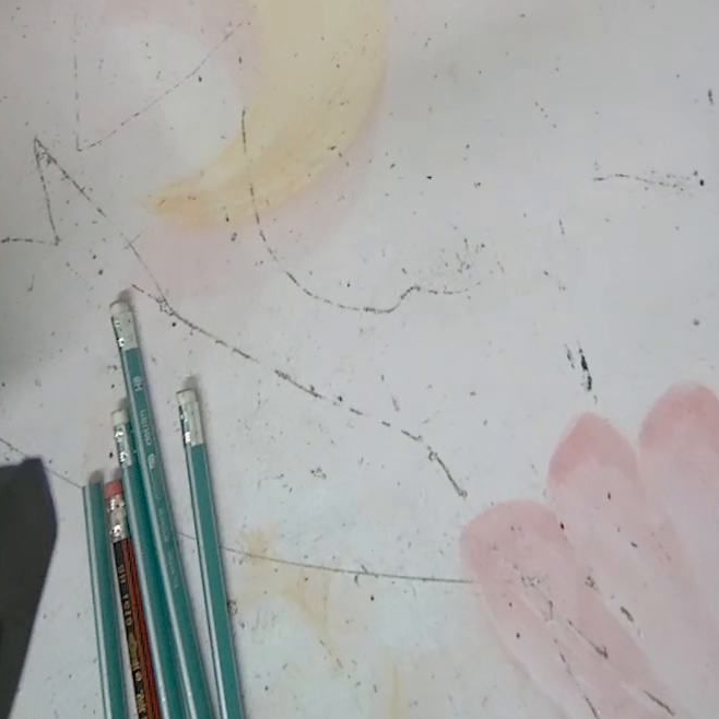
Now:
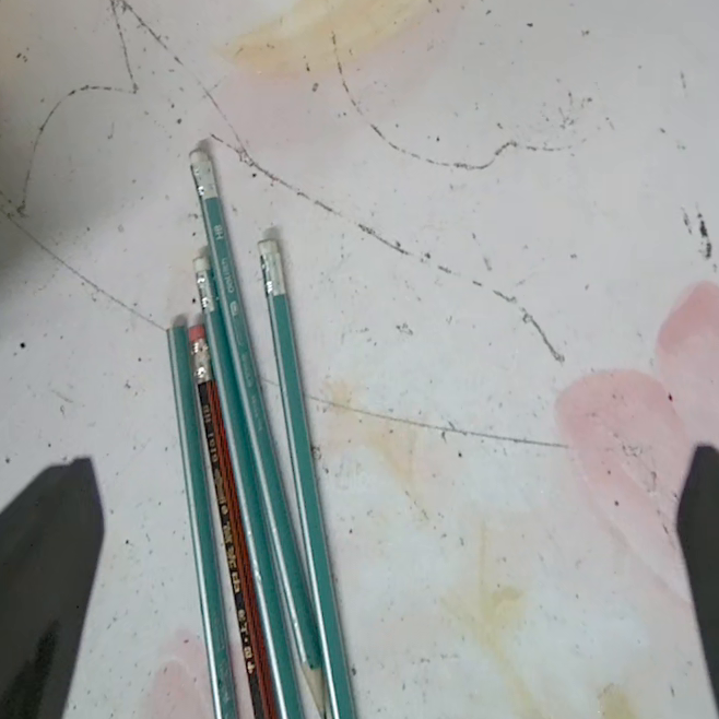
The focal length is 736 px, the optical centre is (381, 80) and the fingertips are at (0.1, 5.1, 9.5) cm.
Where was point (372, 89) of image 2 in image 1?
[287, 237]
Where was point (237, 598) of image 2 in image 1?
out of view
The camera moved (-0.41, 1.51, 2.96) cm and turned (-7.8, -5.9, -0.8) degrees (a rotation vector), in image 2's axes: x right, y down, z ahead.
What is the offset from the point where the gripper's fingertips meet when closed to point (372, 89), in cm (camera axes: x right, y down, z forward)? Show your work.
In image 1: (287, 237)
Lens distortion: small, but non-square pixels can throw off triangulation
Estimated depth ≈ 27.8 cm
Right of the camera = (x - centre x) * depth / focal length = (372 - 381) * 27.8 / 736 = -0.3 cm
Down from the camera = (y - centre y) * depth / focal length = (89 - 80) * 27.8 / 736 = 0.3 cm
Offset = (right, down, depth) - fingertips = (-0.3, 0.3, 27.8) - (0.1, 5.1, 9.5) = (-0.4, -4.8, 18.3) cm
Is that point where the fingertips would close? no
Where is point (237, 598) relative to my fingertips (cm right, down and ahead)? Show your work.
In image 1: out of view, so can't triangulate
Estimated depth ≈ 25.5 cm
Right of the camera ≈ -5.0 cm
Down from the camera ≈ 16.8 cm
Offset = (right, down, depth) - fingertips = (-5.0, 16.8, 25.5) - (0.1, 5.1, 9.5) = (-5.1, 11.7, 16.0) cm
Is that point where the fingertips would close? no
